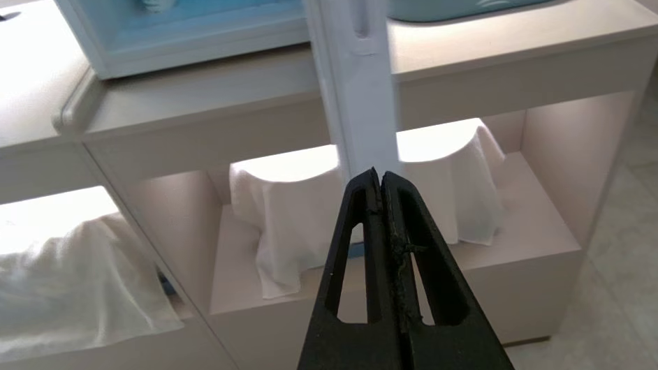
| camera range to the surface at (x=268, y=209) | 36.1 inches |
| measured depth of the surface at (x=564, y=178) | 37.5 inches |
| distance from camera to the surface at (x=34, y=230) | 38.5 inches |
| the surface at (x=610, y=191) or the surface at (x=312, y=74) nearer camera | the surface at (x=312, y=74) |
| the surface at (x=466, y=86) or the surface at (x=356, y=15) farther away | the surface at (x=466, y=86) |
